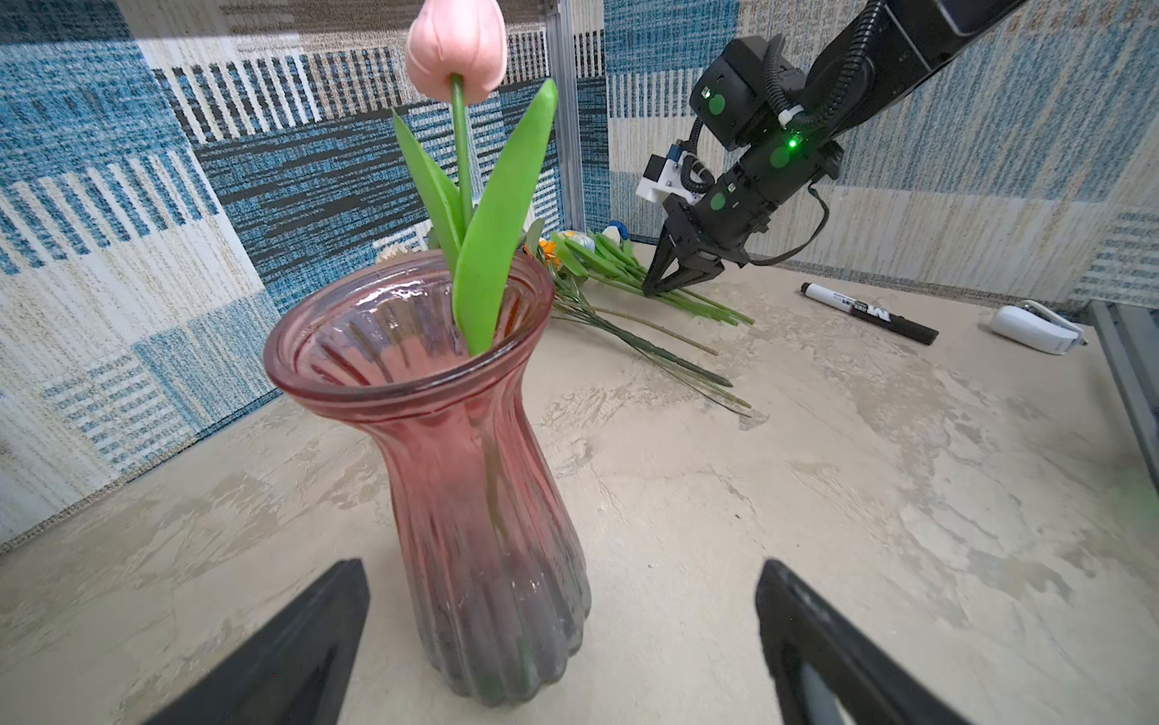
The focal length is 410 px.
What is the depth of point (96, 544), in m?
0.335
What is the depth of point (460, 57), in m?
0.145
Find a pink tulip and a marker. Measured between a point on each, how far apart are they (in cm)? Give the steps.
Pink tulip: at (456, 38), depth ~ 14.1 cm
Marker: at (895, 323), depth ~ 45.0 cm
Offset across the image ~ 41.5 cm
Depth offset = 45.0 - 14.1 = 30.9 cm
Distance = sqrt(offset across the image**2 + depth offset**2) = sqrt(41.5**2 + 30.9**2) = 51.7 cm
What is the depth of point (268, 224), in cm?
45.8
